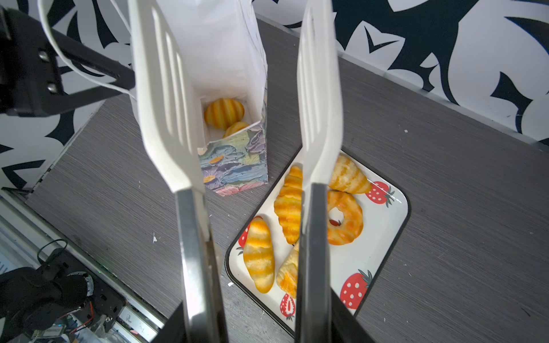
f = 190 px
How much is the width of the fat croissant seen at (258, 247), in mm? 59 millimetres.
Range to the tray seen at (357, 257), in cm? 40.0 centimetres.
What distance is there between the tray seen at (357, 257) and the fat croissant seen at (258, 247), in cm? 21.0 centimetres.
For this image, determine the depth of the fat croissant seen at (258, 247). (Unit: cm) 37.7 centimetres.
